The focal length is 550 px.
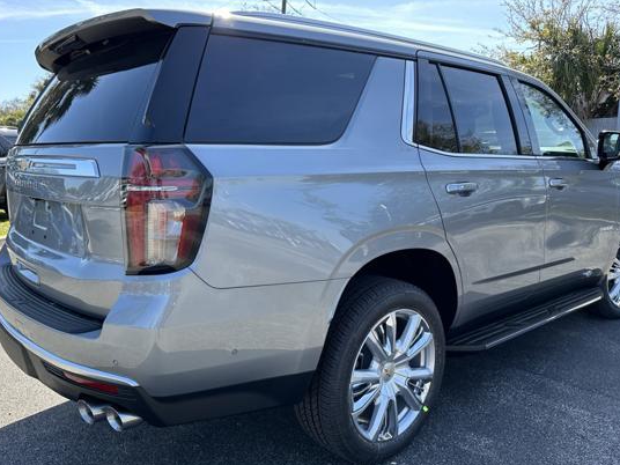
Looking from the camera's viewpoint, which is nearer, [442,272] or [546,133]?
[442,272]

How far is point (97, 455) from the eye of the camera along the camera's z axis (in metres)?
2.68

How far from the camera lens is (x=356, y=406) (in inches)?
98.6

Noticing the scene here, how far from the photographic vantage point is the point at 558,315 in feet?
11.9

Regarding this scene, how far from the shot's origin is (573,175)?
12.5ft

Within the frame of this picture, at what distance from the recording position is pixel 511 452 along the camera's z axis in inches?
108

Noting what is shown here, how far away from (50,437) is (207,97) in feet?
6.58

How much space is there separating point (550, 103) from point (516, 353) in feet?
6.03

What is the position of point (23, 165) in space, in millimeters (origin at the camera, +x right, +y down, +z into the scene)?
(-1349, -313, 2567)

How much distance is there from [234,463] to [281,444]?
0.90 ft

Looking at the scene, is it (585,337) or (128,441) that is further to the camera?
(585,337)

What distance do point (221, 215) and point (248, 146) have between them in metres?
0.31

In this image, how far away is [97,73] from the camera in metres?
2.46

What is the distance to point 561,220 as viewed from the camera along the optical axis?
3689mm

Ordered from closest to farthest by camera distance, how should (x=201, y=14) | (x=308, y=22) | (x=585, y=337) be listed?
(x=201, y=14) → (x=308, y=22) → (x=585, y=337)

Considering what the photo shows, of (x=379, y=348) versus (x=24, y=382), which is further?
(x=24, y=382)

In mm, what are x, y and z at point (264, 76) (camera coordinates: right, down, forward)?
(-188, -639, 2254)

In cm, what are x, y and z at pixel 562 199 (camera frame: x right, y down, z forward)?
(169, -22, 369)

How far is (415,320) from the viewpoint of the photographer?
271 centimetres

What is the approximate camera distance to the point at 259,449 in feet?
9.00

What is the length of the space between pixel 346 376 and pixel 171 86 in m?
1.38

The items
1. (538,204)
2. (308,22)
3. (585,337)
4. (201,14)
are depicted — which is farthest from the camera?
(585,337)

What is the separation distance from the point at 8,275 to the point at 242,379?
146 centimetres
